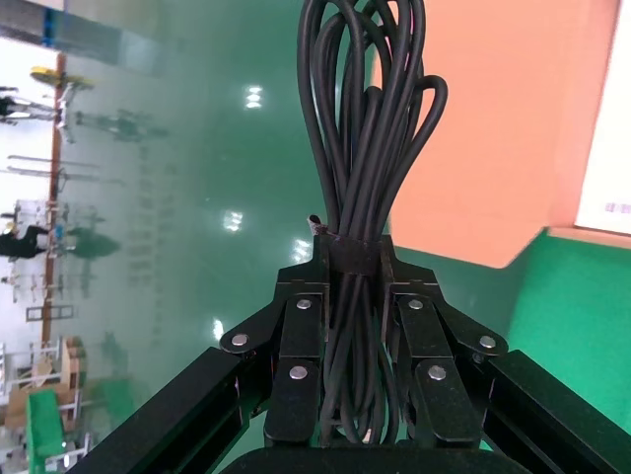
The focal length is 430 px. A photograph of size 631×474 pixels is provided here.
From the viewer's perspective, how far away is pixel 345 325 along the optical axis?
0.15m

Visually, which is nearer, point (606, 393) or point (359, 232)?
point (359, 232)

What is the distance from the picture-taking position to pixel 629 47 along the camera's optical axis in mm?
335

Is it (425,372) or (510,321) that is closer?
(425,372)

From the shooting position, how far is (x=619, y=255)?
0.34 m

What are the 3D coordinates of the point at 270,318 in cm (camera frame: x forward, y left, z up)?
(11.8, 1.2, -2.2)

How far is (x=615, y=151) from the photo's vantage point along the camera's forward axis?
0.34 m

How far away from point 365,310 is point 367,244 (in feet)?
0.08

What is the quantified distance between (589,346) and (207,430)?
0.38m

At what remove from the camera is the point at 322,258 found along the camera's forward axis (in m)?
0.15

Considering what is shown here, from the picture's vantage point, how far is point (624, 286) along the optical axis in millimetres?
340

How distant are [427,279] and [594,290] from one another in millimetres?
303

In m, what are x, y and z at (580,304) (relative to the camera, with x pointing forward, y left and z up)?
(0.365, -0.232, -0.059)

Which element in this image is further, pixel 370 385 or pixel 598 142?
pixel 598 142

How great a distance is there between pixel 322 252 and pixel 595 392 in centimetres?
34.1

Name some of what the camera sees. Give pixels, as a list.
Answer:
- data cable (369, 129)

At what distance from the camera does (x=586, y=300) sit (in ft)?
1.19

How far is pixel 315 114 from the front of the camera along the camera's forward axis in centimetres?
14.7
